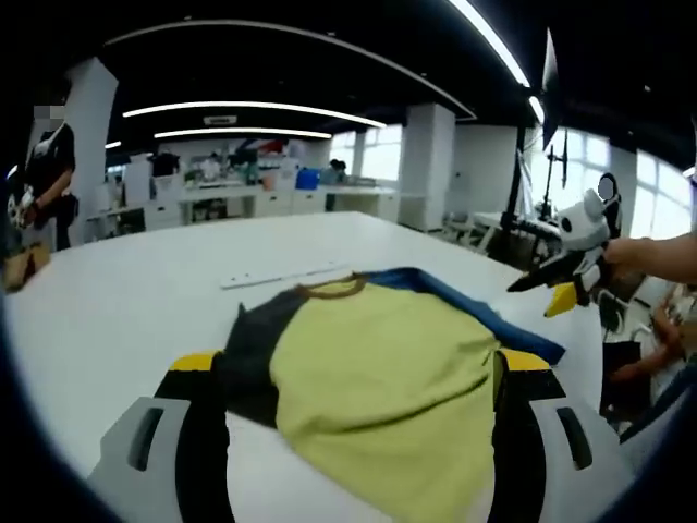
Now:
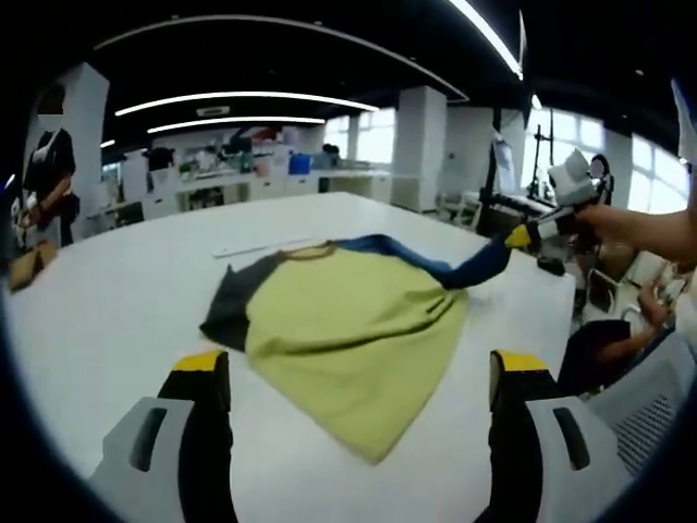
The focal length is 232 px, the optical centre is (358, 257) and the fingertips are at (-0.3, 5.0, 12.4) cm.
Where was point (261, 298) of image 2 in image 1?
[286, 351]
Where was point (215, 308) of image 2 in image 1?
[229, 366]
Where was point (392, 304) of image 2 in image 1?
[444, 359]
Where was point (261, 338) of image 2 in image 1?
[296, 409]
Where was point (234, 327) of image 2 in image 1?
[258, 395]
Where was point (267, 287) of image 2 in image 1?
[291, 336]
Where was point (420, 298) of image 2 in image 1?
[472, 349]
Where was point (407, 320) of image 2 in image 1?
[464, 379]
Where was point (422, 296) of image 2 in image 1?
[474, 347]
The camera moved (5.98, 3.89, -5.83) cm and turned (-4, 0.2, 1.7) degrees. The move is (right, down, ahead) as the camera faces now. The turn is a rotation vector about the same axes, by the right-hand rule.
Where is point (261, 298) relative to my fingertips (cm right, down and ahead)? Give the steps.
Match in image 1: (286, 351)
Lens distortion: too large to triangulate
Depth ≈ 32.4 cm
Right of the camera ≈ -14.6 cm
Down from the camera ≈ 6.2 cm
Offset = (right, down, depth) - fingertips = (-14.6, 6.2, 32.4) - (-0.3, 5.0, 12.4) = (-14.3, 1.2, 20.0) cm
Between the fingers? no
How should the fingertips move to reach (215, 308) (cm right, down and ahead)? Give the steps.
Match in image 1: (229, 366)
Lens distortion: too large to triangulate
Depth ≈ 28.0 cm
Right of the camera ≈ -20.6 cm
Down from the camera ≈ 7.4 cm
Offset = (right, down, depth) - fingertips = (-20.6, 7.4, 28.0) - (-0.3, 5.0, 12.4) = (-20.3, 2.4, 15.6) cm
Between the fingers? no
